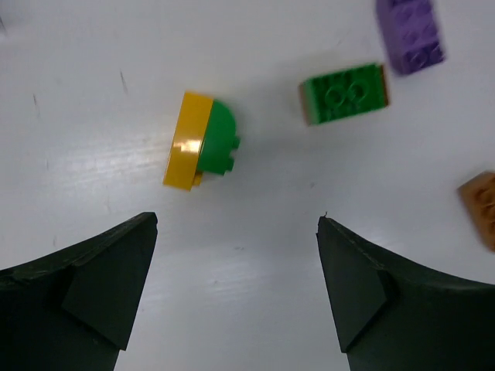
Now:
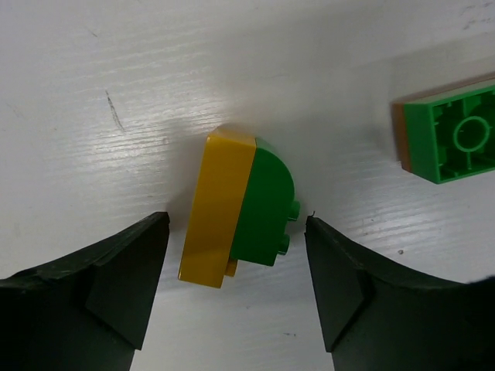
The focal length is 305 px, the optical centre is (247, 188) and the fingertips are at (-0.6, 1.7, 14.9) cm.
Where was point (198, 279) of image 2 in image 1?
[175, 184]
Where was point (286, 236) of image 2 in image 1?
[231, 158]
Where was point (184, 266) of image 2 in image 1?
[166, 175]
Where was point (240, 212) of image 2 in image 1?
[203, 140]
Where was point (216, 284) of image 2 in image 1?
[187, 188]
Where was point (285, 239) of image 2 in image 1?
[230, 159]
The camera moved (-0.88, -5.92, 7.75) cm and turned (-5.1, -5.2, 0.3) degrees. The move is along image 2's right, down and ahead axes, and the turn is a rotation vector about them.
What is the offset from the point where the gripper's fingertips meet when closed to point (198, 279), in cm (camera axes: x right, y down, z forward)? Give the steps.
Match in image 1: (175, 184)
Lens distortion: small
Without the rotation = (175, 184) rotated by (5.1, 5.2, -0.3) degrees = (203, 157)
Shift in y = 157 - 279 = -122 px
Pixels from centre = 157 - 188 = -31 px
Depth = (focal length * move down - pixels from centre * move ahead) / shift = (305 * (-5.92) - (-31) * 7.75) / (-122) = (-1805.6 - (-240.25)) / (-122) = -1565.35 / (-122) = 12.8 cm
Right of the camera = (x - centre x) * depth / focal length = (198 - 247) * 12.8 / 305 = -2.1 cm
Down from the camera = (y - centre y) * depth / focal length = (279 - 188) * 12.8 / 305 = 3.8 cm
Offset = (right, down, depth) - fingertips = (-2.1, 3.8, 12.8) - (-0.6, 1.7, 14.9) = (-1.5, 2.1, -2.1) cm
Between the fingers? maybe
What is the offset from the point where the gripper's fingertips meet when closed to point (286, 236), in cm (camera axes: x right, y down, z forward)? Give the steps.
Match in image 1: (231, 158)
Lens distortion: small
Without the rotation = (231, 158) rotated by (5.1, 5.2, -0.3) degrees = (258, 130)
Shift in y = 130 - 236 = -106 px
Pixels from centre = 130 - 188 = -58 px
Depth = (focal length * move down - pixels from centre * move ahead) / shift = (305 * (-5.92) - (-58) * 7.75) / (-106) = (-1805.6 - (-449.5)) / (-106) = -1356.1 / (-106) = 12.8 cm
Right of the camera = (x - centre x) * depth / focal length = (286 - 247) * 12.8 / 305 = 1.6 cm
Down from the camera = (y - centre y) * depth / focal length = (236 - 188) * 12.8 / 305 = 2.0 cm
Offset = (right, down, depth) - fingertips = (1.6, 2.0, 12.8) - (-0.6, 1.7, 14.9) = (2.2, 0.3, -2.1) cm
Between the fingers? maybe
